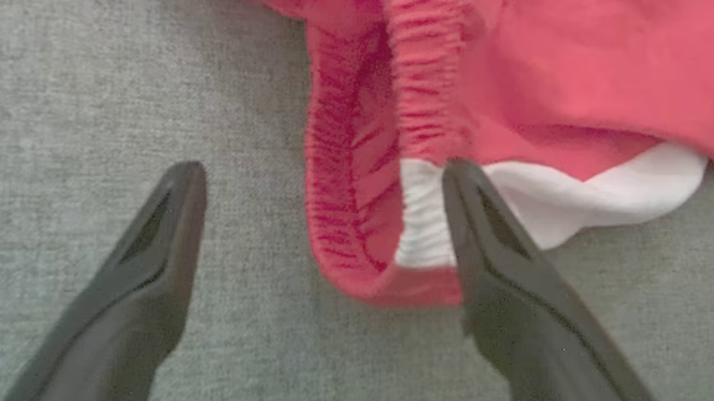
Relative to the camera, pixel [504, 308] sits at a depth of 0.083m.
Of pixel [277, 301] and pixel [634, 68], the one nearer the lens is pixel [277, 301].
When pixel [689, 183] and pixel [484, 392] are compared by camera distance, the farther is pixel [689, 183].
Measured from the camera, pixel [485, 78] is 0.173m away.
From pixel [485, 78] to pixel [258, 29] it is 0.066m.
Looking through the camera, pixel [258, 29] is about 0.164m away.
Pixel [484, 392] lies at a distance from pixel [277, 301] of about 0.060m.
